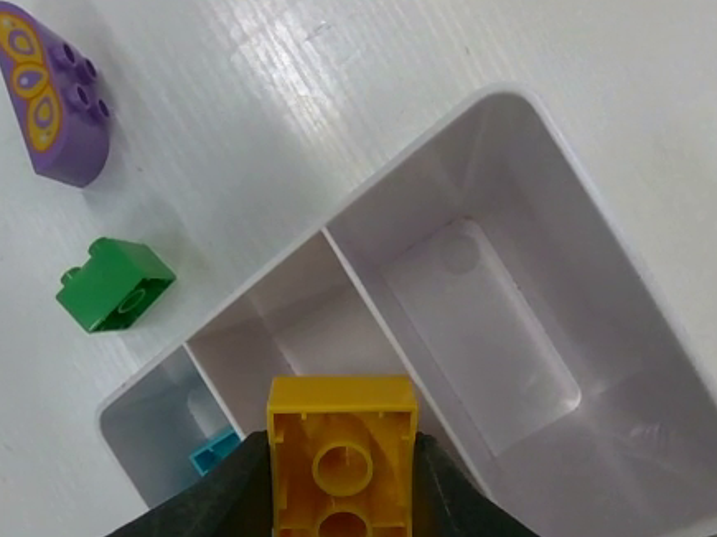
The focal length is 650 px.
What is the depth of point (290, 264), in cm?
15.8
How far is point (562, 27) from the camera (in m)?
0.242
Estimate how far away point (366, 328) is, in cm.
25.7
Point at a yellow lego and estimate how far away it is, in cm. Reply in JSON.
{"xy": [340, 429], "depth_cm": 13.6}
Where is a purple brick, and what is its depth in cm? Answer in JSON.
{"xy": [61, 114], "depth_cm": 23.1}
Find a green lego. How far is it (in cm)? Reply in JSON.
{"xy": [124, 275], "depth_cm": 23.4}
